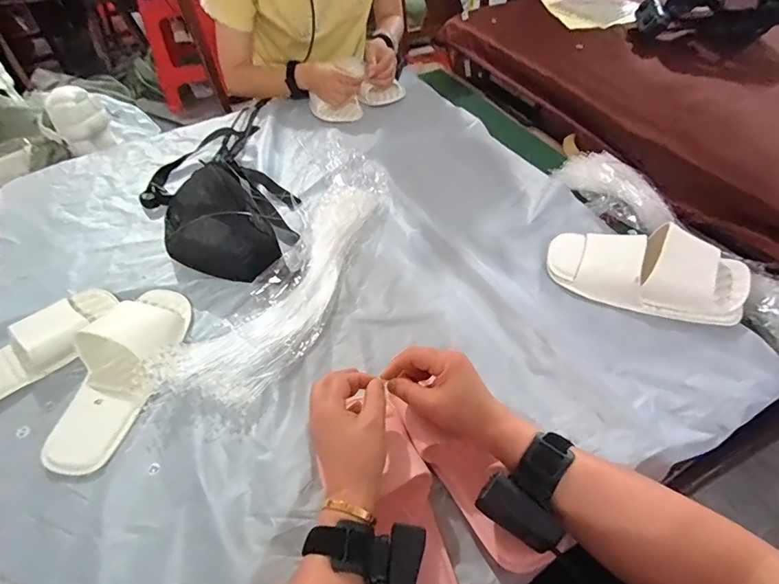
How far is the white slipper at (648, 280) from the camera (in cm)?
58.9
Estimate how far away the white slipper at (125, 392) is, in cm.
55.2
